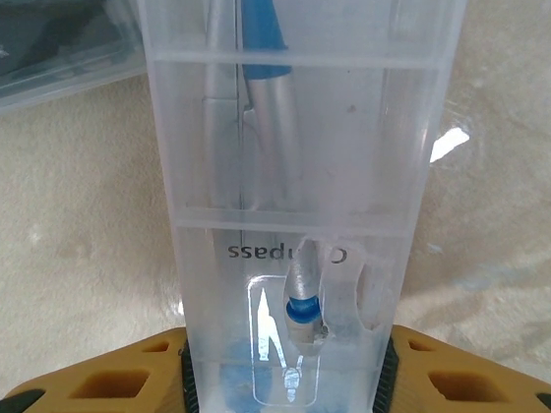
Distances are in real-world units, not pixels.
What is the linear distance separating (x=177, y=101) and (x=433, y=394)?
0.213 ft

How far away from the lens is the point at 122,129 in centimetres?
8.0

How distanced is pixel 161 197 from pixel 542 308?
0.333 feet

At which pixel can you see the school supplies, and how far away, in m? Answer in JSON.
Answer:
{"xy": [298, 170], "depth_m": 0.068}

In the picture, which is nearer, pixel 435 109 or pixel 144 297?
pixel 435 109

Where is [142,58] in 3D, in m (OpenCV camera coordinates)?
(-0.025, -0.028, 0.073)

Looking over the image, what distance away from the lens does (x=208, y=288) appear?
7.7 centimetres

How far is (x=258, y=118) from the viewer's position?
0.065m

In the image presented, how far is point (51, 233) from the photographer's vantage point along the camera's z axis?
0.093 meters

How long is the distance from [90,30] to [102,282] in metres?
0.061

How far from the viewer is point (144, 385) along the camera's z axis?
66mm

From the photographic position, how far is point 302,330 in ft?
0.264

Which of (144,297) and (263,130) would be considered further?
(144,297)

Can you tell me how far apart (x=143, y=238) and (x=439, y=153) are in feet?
0.230

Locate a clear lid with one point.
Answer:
(42, 42)

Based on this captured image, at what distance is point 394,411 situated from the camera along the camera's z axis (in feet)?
0.263

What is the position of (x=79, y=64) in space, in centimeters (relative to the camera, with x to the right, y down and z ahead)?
(-3.6, -2.6, 7.2)

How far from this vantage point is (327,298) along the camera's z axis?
0.255 ft
